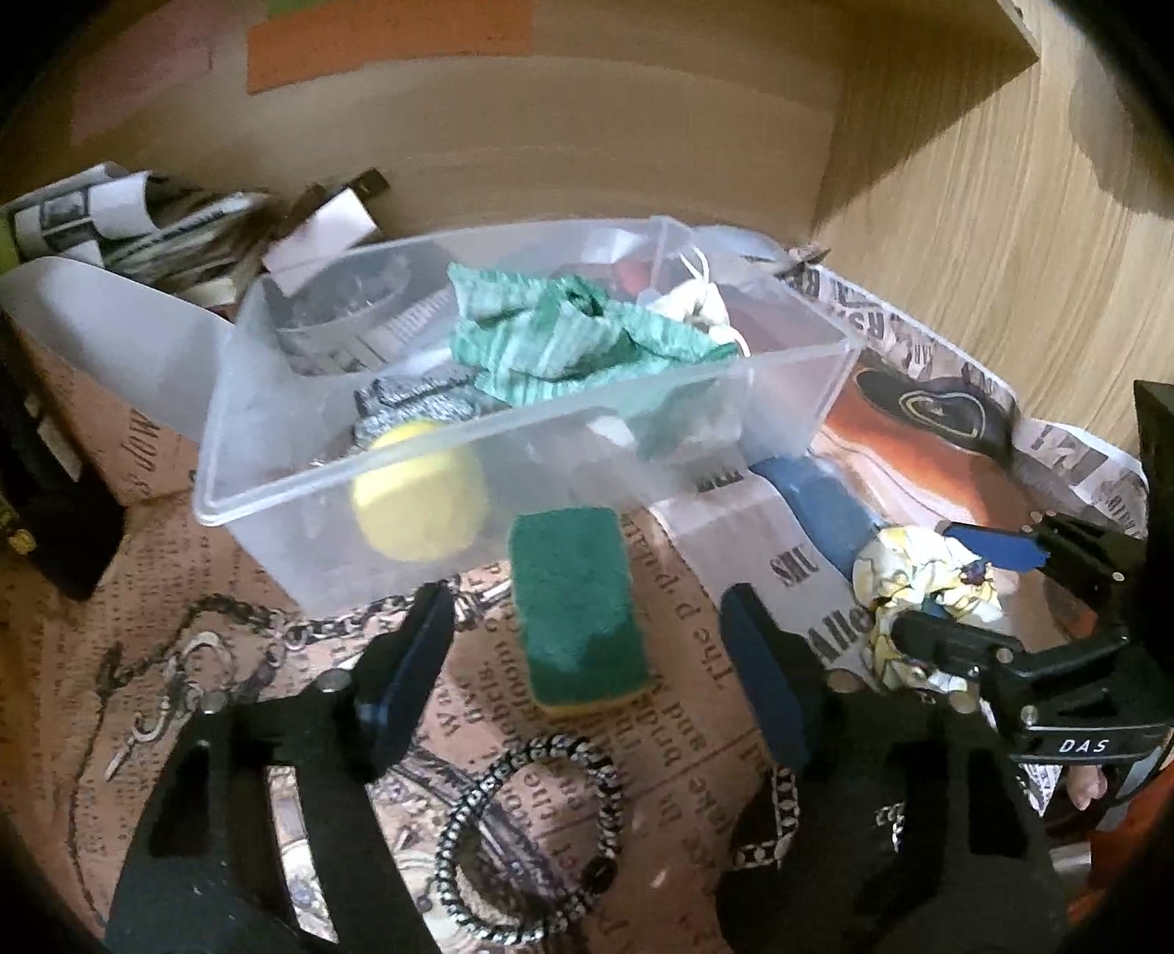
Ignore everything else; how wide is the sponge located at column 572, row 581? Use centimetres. 3.2
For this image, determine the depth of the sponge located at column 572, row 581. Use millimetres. 129
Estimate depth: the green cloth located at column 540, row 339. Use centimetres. 15.7
